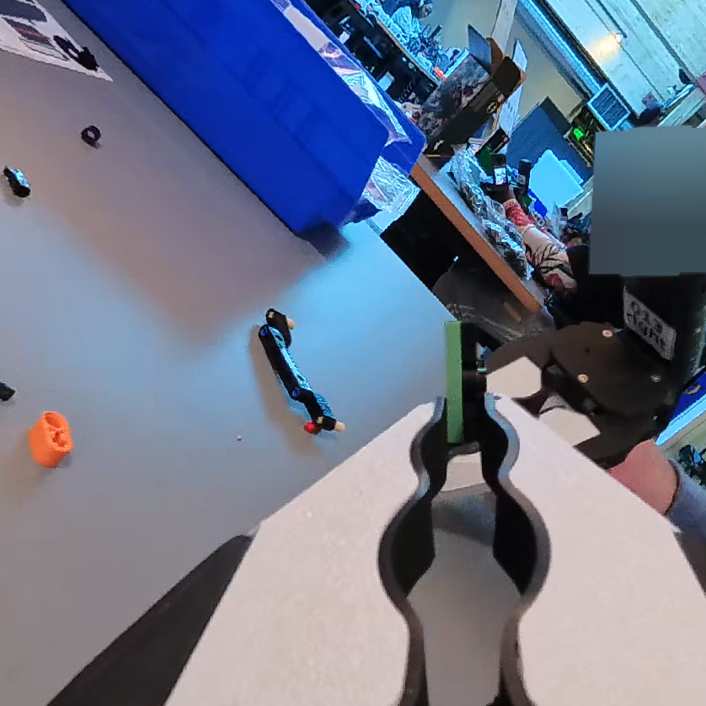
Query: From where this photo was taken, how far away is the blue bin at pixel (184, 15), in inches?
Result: 20.4 in
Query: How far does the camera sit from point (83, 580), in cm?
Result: 19.0 cm
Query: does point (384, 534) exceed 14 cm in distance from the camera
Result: no
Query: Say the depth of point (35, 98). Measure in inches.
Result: 15.6 in
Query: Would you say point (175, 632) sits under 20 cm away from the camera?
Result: yes
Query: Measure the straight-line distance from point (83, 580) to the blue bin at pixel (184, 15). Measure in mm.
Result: 427 mm
